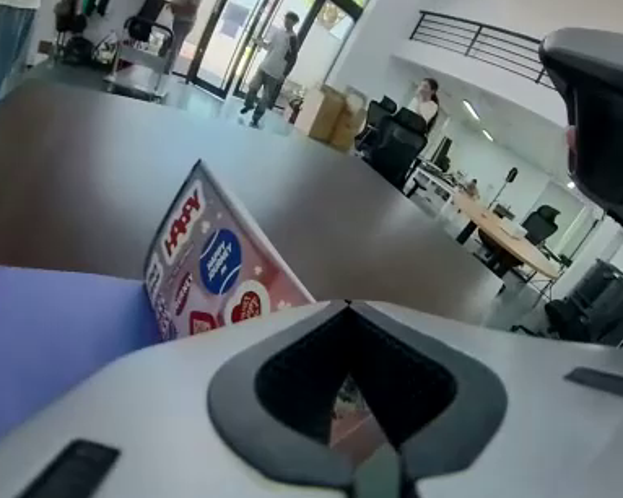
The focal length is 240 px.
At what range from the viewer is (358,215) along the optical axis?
0.644m

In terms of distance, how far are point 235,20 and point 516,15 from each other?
213.20 inches

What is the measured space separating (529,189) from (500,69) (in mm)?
4974

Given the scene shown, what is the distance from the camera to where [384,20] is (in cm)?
363.0

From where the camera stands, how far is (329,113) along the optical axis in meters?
4.091

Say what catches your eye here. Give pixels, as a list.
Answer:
- purple sheet [56,336]
- stickered cover [212,264]

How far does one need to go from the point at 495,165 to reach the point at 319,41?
671.4 centimetres

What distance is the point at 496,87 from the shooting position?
9.825ft

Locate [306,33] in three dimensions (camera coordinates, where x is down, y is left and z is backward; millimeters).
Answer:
(-4093, 236, -3577)

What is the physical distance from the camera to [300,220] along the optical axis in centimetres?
51.8

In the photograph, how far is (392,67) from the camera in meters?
4.654

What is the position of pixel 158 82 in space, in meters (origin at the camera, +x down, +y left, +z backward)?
(-1.619, 1.692, -2.020)

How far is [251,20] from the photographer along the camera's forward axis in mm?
3034

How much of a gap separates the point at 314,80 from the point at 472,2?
4062 millimetres

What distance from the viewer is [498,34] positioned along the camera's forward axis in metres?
2.678

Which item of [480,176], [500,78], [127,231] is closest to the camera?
[127,231]

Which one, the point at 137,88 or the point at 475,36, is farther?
the point at 475,36

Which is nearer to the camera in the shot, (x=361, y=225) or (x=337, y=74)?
(x=361, y=225)
